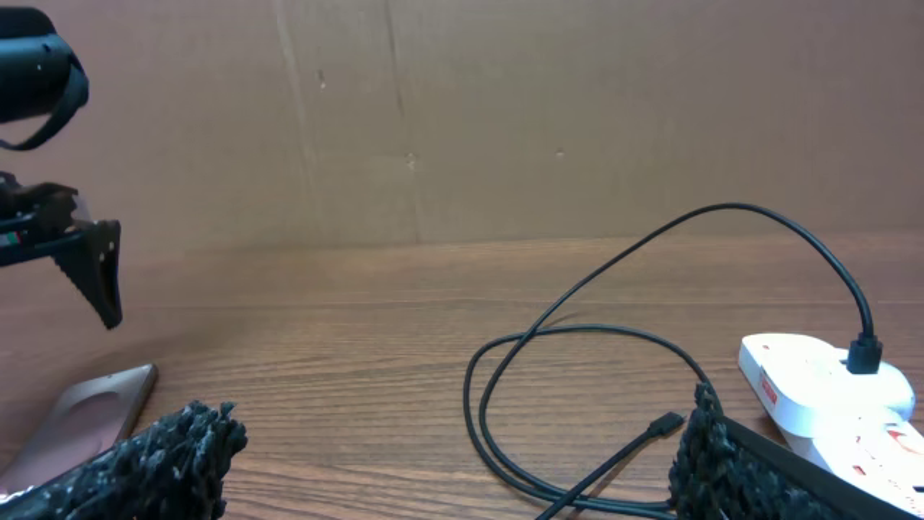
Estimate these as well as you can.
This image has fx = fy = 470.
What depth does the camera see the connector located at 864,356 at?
About 26.2 cm.
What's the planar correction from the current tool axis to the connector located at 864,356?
Right: 22.8 cm and down: 8.8 cm.
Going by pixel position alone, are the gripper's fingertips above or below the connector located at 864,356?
Below.
